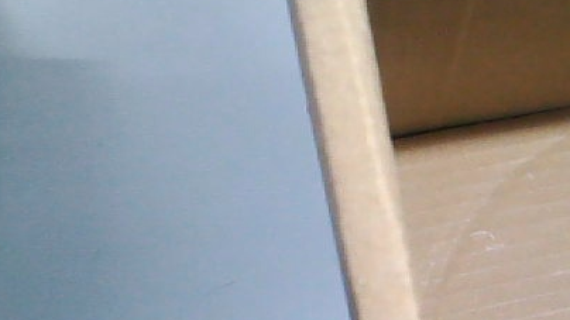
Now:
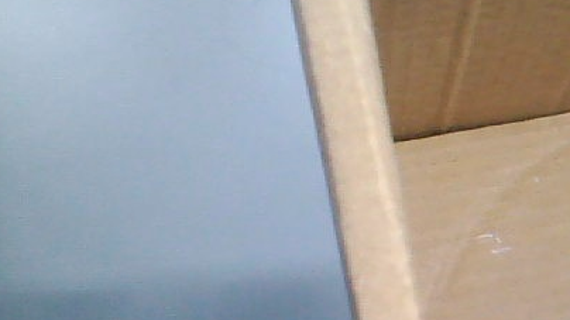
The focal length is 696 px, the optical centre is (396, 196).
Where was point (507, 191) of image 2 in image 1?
[501, 187]
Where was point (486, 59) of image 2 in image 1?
[479, 57]
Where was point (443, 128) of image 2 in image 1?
[437, 124]
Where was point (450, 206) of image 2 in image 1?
[445, 203]
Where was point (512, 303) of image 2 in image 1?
[507, 299]
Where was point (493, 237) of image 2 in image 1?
[487, 233]
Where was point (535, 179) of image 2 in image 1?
[529, 175]
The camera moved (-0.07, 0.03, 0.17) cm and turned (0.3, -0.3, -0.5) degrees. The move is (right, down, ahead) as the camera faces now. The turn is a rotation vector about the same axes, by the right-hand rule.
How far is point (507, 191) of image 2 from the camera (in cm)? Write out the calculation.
In image 1: (501, 187)
Lens distortion: small
Without the rotation = (501, 187) rotated by (-0.3, 0.3, 0.5) degrees = (505, 192)
Disparity in x = 505 - 507 = -2 px, too small to triangulate
Estimated depth ~ 32.5 cm
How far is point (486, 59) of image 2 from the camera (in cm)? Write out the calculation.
In image 1: (479, 57)
Lens distortion: small
Without the rotation = (479, 57) rotated by (-0.3, 0.3, 0.5) degrees = (484, 61)
Disparity in x = 484 - 486 = -2 px, too small to triangulate
Estimated depth ~ 29.0 cm
